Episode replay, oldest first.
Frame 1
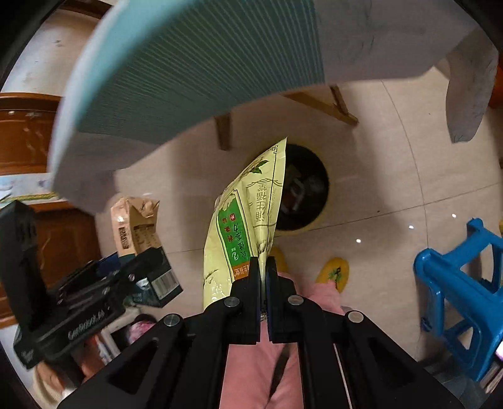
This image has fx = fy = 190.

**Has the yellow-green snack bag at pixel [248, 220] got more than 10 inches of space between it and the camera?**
No

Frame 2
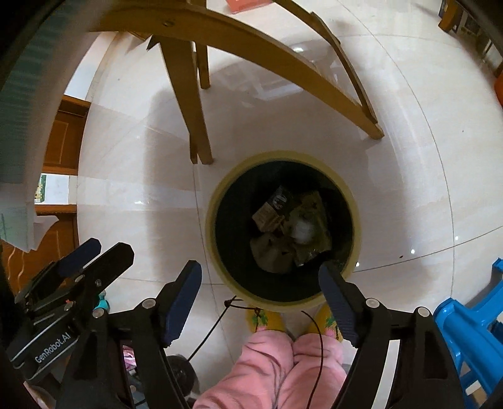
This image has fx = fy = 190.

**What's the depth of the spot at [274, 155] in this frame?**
Around 11.3 inches

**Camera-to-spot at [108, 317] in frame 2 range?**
Around 2.6 inches

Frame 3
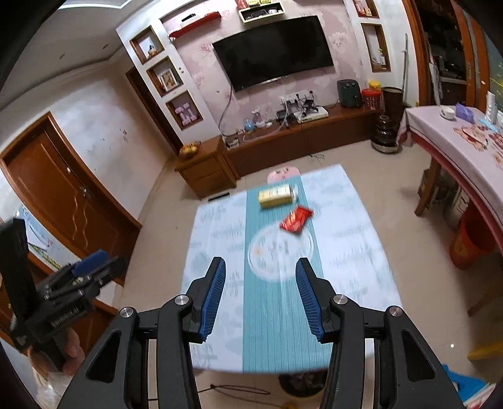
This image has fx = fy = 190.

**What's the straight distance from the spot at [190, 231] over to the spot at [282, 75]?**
Around 74.4 inches

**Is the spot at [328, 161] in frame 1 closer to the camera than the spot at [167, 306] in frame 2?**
No

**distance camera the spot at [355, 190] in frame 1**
Around 23.7 inches

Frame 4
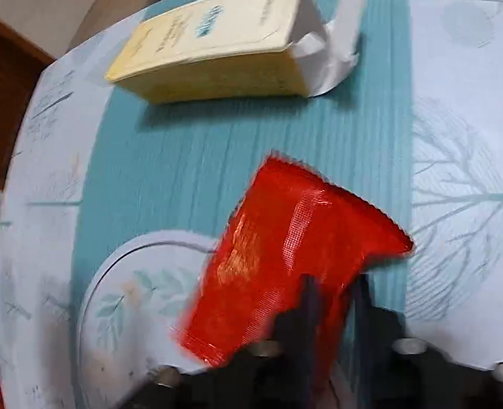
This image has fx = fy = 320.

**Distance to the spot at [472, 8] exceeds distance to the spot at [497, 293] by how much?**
Around 1.5 inches

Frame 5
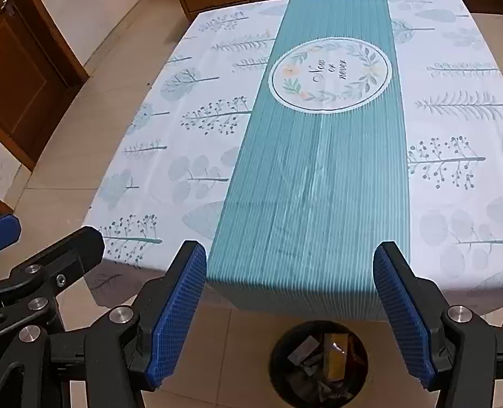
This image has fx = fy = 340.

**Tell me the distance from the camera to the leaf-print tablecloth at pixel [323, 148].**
Around 17.2 inches

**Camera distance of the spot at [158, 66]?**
Around 80.3 inches

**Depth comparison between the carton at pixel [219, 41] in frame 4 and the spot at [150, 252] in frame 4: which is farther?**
The spot at [150, 252] in frame 4

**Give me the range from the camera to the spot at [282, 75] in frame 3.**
Around 64.2 inches

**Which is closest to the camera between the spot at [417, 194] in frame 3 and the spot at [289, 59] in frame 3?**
The spot at [417, 194] in frame 3

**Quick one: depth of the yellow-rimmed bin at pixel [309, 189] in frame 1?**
Around 23.9 inches

